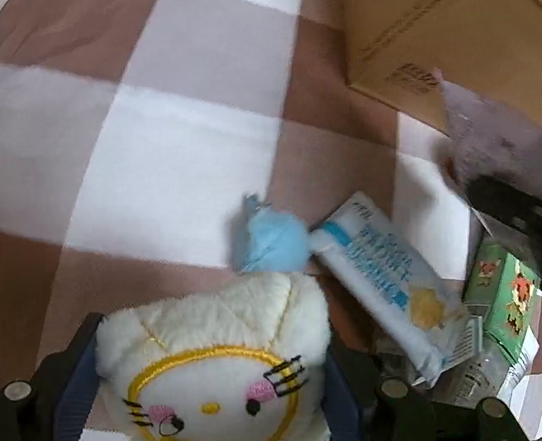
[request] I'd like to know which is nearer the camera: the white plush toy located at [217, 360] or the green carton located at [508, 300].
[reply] In the depth comparison of the white plush toy located at [217, 360] and the green carton located at [508, 300], the closer one is the white plush toy.
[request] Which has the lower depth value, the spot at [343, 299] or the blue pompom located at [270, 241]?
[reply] Of the spot at [343, 299] and the blue pompom located at [270, 241], the lower depth value goes to the blue pompom located at [270, 241].
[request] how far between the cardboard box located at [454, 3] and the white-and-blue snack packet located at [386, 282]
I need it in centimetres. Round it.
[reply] The cardboard box located at [454, 3] and the white-and-blue snack packet located at [386, 282] are 18cm apart.
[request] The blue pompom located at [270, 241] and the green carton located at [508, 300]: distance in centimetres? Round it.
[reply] A string stretched from the blue pompom located at [270, 241] to the green carton located at [508, 300] would measure 24cm.
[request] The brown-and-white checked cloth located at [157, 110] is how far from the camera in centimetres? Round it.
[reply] The photo places the brown-and-white checked cloth located at [157, 110] at a depth of 21cm.
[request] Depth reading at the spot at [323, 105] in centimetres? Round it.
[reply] Relative to the camera, the spot at [323, 105] sits at a depth of 27cm.
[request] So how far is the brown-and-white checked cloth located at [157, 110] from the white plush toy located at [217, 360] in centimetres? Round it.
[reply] The Euclidean distance from the brown-and-white checked cloth located at [157, 110] to the white plush toy located at [217, 360] measures 17cm.
